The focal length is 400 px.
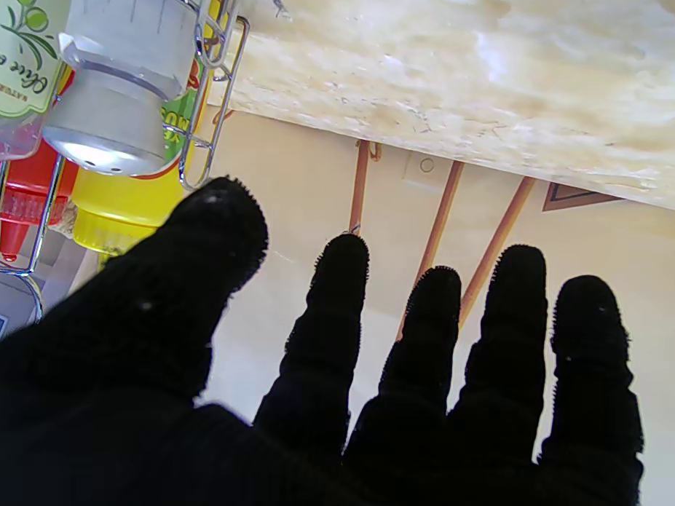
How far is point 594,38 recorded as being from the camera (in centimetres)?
13.8

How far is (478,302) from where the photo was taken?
1.217ft

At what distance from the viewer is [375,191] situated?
0.42m

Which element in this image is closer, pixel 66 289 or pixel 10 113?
pixel 10 113

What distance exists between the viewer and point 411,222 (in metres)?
0.40

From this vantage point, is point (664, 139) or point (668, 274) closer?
point (664, 139)

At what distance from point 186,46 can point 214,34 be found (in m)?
0.01

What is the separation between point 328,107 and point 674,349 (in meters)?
0.35

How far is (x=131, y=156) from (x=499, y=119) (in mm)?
202

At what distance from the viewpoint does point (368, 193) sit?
1.373 feet

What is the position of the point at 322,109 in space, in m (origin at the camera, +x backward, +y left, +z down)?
(-0.336, 0.011, -0.120)

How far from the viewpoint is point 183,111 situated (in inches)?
7.14

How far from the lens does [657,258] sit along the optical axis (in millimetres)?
315

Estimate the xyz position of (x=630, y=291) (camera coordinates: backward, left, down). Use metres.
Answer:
(-0.323, -0.254, 0.033)

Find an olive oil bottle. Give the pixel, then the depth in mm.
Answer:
(7, 54), 142 mm

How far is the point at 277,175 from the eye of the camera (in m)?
0.45

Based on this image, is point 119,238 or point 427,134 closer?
point 119,238

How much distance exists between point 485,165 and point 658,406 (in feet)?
0.83
